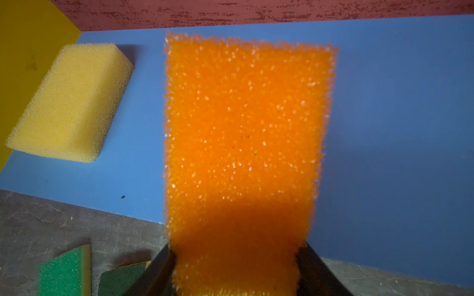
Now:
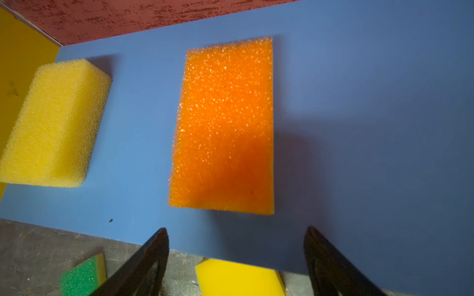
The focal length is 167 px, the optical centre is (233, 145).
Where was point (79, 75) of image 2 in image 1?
[107, 57]
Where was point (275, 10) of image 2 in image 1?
[293, 27]
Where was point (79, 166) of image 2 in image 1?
[95, 142]
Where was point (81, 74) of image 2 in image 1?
[109, 56]
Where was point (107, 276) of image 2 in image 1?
[92, 269]
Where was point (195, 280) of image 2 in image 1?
hidden
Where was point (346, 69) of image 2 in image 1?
[352, 81]
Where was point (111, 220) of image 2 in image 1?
[122, 197]
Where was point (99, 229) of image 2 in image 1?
[110, 204]
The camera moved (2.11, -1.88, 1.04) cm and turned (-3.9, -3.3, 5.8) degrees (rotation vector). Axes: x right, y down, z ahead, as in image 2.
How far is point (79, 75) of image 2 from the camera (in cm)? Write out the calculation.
Match in image 1: (107, 57)
Lens distortion: small, but non-square pixels can throw off triangulation
Depth ≈ 15.7 cm
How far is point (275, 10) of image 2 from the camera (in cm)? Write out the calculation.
Match in image 1: (293, 27)
Lens distortion: small, but non-square pixels can throw off triangulation
Depth ≈ 15.1 cm
